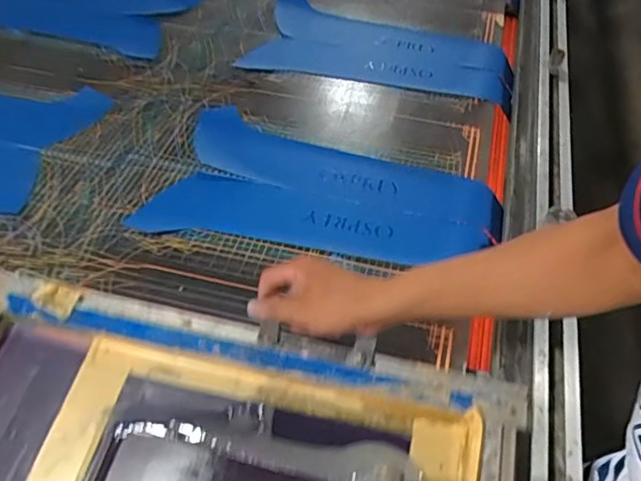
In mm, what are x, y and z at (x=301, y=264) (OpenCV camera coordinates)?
(-16, 21, 479)

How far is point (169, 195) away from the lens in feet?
2.428

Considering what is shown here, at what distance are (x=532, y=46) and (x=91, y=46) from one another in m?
0.798

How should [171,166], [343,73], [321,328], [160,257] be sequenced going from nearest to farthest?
[321,328] → [160,257] → [171,166] → [343,73]

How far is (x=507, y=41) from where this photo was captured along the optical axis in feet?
3.056

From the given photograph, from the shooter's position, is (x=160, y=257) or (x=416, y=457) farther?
(x=160, y=257)

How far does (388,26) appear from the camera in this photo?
0.958 m

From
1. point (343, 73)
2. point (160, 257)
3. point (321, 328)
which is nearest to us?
point (321, 328)

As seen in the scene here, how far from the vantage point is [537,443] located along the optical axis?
50.4cm

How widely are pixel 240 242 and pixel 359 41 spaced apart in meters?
0.455

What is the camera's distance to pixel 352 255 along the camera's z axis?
67.3cm

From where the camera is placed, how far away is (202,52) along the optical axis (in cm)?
97.6

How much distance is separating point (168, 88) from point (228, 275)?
16.12 inches

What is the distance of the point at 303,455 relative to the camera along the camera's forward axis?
0.479 m

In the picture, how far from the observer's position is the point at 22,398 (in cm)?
50.2

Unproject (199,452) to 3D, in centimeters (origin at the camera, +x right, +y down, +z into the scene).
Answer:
(-10.7, 19.0, 48.4)

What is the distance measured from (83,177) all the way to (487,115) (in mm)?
611

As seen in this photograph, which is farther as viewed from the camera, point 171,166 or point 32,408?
point 171,166

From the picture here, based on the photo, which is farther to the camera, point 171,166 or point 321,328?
point 171,166

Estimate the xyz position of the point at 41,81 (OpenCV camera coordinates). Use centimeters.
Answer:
(-47.0, -26.9, 93.8)

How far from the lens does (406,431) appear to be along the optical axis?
49.0cm

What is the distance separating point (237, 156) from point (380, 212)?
0.741 ft

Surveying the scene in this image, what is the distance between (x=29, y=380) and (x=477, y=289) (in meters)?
0.414
